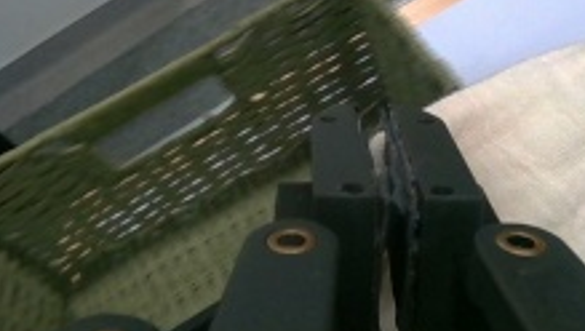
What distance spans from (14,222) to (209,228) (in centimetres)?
11.4

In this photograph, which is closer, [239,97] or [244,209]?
[239,97]

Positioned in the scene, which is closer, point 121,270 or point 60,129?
point 60,129

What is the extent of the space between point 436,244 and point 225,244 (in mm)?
300

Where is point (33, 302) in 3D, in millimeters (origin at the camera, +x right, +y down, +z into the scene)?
(-154, 82, 356)

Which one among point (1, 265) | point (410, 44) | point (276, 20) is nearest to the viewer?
point (410, 44)

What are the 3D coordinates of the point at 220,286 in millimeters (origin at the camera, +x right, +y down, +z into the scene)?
(-43, 74, 359)

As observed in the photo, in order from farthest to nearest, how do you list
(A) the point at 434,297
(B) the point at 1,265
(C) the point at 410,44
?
(B) the point at 1,265, (C) the point at 410,44, (A) the point at 434,297

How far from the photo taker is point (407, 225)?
0.292 ft

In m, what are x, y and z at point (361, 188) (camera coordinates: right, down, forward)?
(0.011, 0.003, 0.088)

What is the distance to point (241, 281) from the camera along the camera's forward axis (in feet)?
0.229

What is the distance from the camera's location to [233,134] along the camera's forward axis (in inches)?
14.27

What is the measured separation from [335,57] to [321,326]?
295 millimetres

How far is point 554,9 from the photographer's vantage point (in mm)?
385

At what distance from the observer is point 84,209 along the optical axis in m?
0.363

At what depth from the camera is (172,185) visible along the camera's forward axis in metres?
0.376

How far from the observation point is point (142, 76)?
1.539m

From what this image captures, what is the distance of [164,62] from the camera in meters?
1.542

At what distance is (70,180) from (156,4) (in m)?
1.447

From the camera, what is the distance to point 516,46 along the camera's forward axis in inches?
14.93

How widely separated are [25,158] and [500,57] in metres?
0.295

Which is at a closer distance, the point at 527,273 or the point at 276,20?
the point at 527,273
